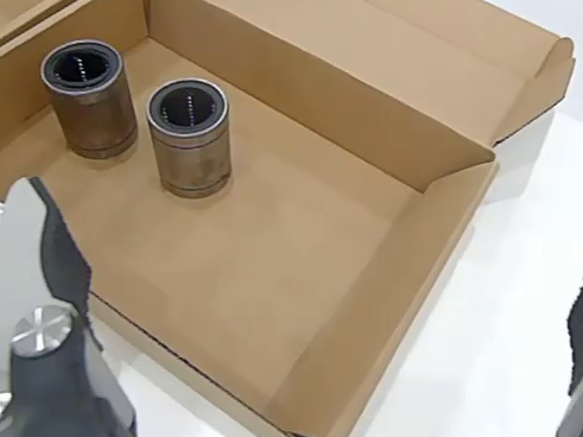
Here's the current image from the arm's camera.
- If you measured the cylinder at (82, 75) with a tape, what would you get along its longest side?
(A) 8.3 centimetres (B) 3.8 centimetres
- (A)
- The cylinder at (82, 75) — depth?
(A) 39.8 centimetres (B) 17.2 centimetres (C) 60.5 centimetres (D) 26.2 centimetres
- (A)
